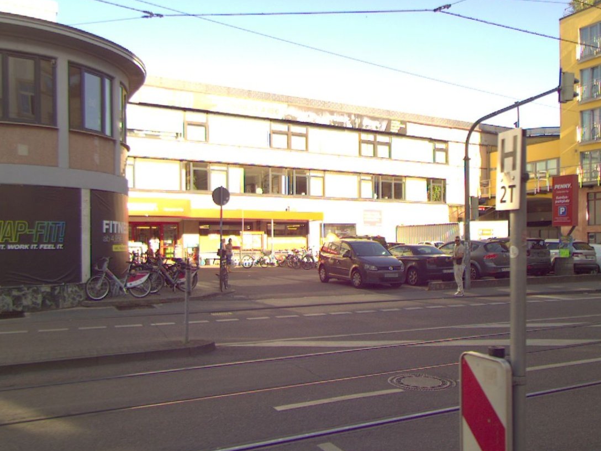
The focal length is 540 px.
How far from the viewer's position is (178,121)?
112ft

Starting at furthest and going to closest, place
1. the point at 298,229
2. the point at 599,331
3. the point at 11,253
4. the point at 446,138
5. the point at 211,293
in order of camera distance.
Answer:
1. the point at 446,138
2. the point at 298,229
3. the point at 211,293
4. the point at 11,253
5. the point at 599,331

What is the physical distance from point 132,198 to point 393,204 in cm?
1962

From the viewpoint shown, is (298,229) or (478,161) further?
(478,161)

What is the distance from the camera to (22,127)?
1344cm

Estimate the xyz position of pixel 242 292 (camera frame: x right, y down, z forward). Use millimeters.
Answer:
(-1637, 1862, 15639)

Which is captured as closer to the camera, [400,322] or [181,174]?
[400,322]

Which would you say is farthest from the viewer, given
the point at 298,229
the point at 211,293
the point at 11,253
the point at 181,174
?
the point at 298,229

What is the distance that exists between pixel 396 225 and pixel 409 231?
1.65 m

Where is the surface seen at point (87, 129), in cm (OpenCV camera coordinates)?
(-556, -240, 1455)

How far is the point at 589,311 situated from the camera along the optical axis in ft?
37.2

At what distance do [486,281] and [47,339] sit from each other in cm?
1454

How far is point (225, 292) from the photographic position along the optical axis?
15710mm

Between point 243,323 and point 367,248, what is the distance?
29.7 ft

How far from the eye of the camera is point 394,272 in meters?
18.2

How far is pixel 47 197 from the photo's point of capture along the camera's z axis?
1371cm

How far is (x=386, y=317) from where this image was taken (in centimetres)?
1100

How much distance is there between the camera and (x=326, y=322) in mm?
10256

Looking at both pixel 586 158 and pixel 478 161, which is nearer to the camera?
pixel 586 158

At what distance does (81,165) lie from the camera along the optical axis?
47.0 feet

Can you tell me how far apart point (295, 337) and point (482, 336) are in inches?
117

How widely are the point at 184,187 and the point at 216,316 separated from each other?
22886mm

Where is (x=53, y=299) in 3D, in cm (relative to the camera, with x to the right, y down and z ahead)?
(-607, 176, 1362)
